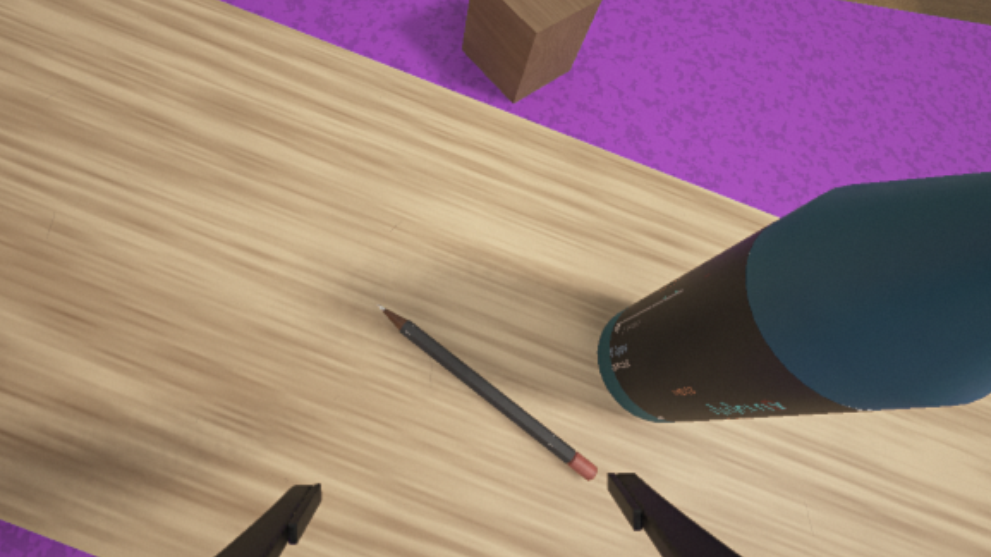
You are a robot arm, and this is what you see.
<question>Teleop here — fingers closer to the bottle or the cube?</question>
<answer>bottle</answer>
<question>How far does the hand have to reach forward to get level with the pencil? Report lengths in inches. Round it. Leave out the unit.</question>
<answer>4</answer>
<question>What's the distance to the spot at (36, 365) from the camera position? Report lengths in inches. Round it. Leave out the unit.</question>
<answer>8</answer>
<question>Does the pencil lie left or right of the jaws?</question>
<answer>right</answer>
